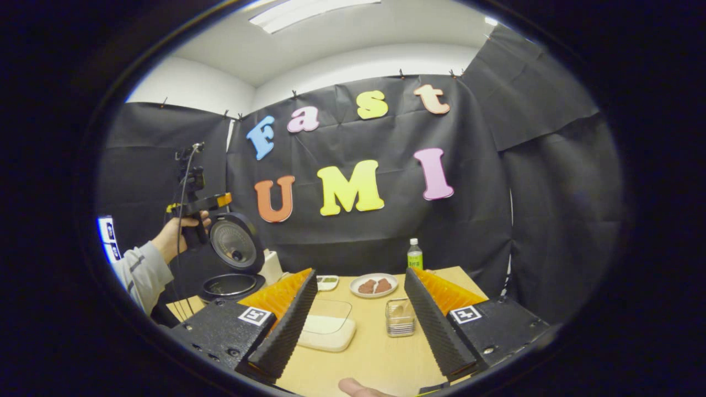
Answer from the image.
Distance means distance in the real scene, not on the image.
> Tell me the distance between the spot at pixel (285, 268) and the spot at pixel (290, 96).
53.5 inches.
> How far away does the spot at pixel (501, 186) sit from the point where this was shot?
28.5 inches.
> Please tell me the depth of the spot at pixel (343, 159) as seen from the camera.
38.0 inches.
> What's the camera's distance to the spot at pixel (331, 236)?
36.6 inches.
> Camera-wise, the spot at pixel (268, 143) or the spot at pixel (404, 163), which is closer?
The spot at pixel (404, 163).
> If I'm looking through this camera, how far away is the spot at pixel (290, 96)?
42.0 inches.
> Would the spot at pixel (285, 268) be more than 28 inches from the camera in this shot? (Y/N)
Y.
